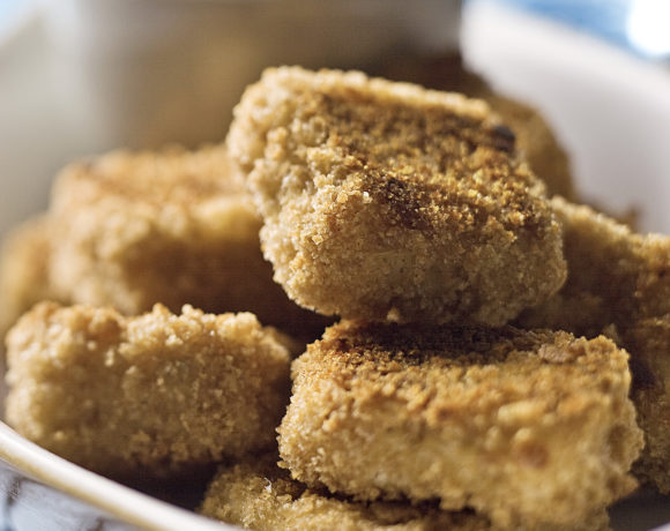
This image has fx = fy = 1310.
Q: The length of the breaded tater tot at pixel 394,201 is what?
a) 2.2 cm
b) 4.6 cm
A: b
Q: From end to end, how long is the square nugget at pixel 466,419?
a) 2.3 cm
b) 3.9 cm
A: b
